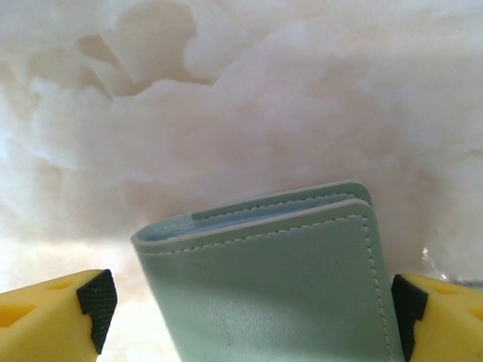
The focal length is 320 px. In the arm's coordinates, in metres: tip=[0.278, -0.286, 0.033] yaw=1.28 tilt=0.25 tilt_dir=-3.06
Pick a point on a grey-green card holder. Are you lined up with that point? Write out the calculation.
Grey-green card holder: pixel (271, 282)
Spot straight below the gripper: (252, 287)
Offset right in the picture: about 0.006 m
Offset up in the picture: about 0.005 m
Picture right, in the arm's axes = (cos(yaw), sin(yaw)) = (cos(1.28), sin(1.28)) = (0.287, 0.958)
Picture up, in the arm's axes = (-sin(yaw), cos(yaw)) = (-0.958, 0.287)
Move = offset right * picture right + offset up * picture up = 0.006 * (0.287, 0.958) + 0.005 * (-0.958, 0.287) = (-0.003, 0.007) m
New position = tip + move = (0.278, -0.286) + (-0.003, 0.007) = (0.275, -0.279) m
Distance to move = sqrt((-0.003)^2 + 0.007^2) = 0.008 m
Lined up (within 0.02 m)? 0.008 < 0.02, so yes
